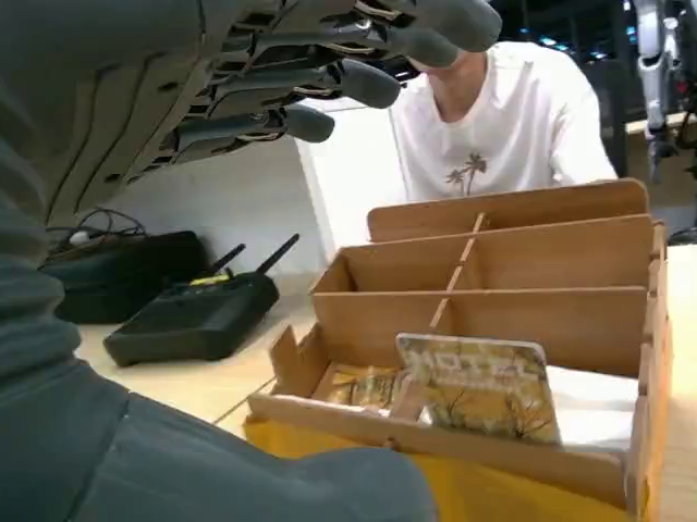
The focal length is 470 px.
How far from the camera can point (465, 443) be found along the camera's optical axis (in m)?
0.188

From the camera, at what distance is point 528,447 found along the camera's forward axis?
0.562 ft

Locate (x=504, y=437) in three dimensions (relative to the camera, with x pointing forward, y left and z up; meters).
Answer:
(0.178, -0.061, -0.069)

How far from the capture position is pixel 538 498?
0.175 meters

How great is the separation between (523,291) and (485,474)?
0.303 ft

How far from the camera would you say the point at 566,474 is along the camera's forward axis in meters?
0.167

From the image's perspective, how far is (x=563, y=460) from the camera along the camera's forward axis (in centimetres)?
16.6

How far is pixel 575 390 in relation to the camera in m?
0.201

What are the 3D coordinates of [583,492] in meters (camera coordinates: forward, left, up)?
(0.166, -0.086, -0.085)

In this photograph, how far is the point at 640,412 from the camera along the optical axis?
163mm

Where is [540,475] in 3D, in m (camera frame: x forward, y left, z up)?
(0.174, -0.073, -0.082)

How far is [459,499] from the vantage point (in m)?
0.196

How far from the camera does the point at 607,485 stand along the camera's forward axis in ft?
0.522
